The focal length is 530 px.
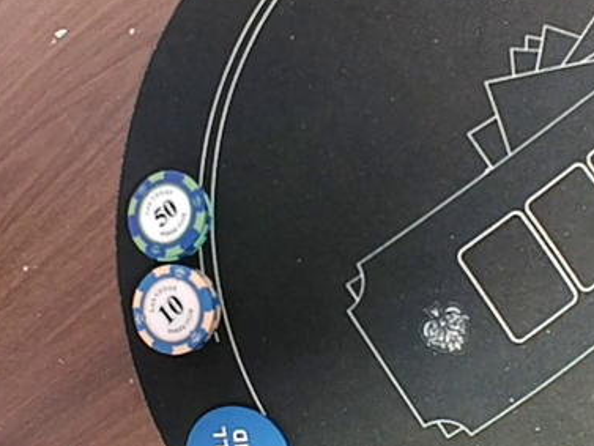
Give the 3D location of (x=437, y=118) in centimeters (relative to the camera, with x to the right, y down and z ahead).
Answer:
(6.1, -4.5, 22.1)

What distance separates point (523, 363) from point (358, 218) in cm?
9.2

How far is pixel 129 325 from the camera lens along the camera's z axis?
0.243m

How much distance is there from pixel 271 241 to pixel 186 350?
0.198ft

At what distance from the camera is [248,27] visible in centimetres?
25.1

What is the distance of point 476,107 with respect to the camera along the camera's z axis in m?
0.217

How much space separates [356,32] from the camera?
23.7 cm

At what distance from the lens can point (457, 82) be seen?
221mm

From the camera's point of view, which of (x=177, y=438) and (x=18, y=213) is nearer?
(x=177, y=438)

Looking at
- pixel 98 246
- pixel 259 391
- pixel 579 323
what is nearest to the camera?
pixel 579 323

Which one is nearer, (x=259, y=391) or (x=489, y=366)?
(x=489, y=366)

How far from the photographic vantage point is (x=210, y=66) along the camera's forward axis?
253 mm

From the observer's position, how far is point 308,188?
0.757 feet

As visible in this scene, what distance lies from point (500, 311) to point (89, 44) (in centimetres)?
25.8

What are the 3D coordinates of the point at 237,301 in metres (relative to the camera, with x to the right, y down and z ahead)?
(-0.026, 0.035, 0.231)

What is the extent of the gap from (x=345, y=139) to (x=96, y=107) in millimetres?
139

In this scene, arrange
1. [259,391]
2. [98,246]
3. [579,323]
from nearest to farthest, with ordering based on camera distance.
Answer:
[579,323], [259,391], [98,246]

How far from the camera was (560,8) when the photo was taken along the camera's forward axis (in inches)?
8.40

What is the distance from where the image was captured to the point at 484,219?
0.688 feet

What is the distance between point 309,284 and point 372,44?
11.2cm

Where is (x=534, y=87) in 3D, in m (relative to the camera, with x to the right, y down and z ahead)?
(0.104, -0.059, 0.212)

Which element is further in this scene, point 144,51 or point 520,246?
point 144,51

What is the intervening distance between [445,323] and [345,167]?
7.8cm
